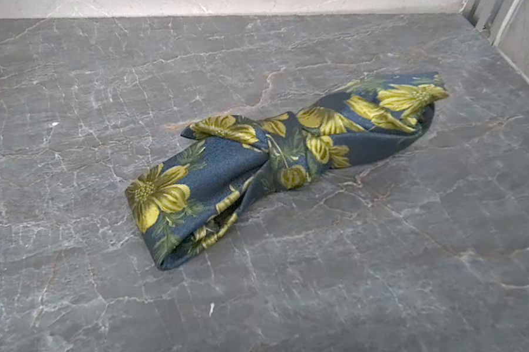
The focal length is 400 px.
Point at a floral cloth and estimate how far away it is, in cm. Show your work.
Position in the image: (248, 159)
Edges: (135, 220), (415, 74)
Apparent size = sqrt((415 - 135)**2 + (220 - 74)**2) = 316 px
Actual size ~ 18.3 cm
Depth = focal length * actual size / apparent size = 400 * 18.3 / 316 = 23.2 cm
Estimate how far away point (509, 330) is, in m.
0.181
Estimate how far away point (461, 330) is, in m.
0.181
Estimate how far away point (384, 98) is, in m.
0.224
